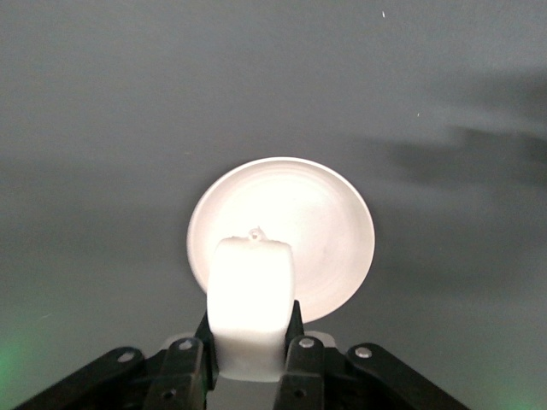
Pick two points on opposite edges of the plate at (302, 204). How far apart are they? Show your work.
True size ≈ 19.7 cm
Edge pixels: (196, 207), (371, 260)
Size in the image = √((371 − 196)² + (260 − 207)²) = 183 px
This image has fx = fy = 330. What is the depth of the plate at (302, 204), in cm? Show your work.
Distance from the camera = focal length × true size / size in the image = 330 × 19.7 / 183 = 35.5 cm
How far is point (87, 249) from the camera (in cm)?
38.7
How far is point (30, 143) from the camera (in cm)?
34.6
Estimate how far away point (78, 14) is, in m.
0.307
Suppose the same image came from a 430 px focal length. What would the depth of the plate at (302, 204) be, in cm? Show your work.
Distance from the camera = focal length × true size / size in the image = 430 × 19.7 / 183 = 46.3 cm
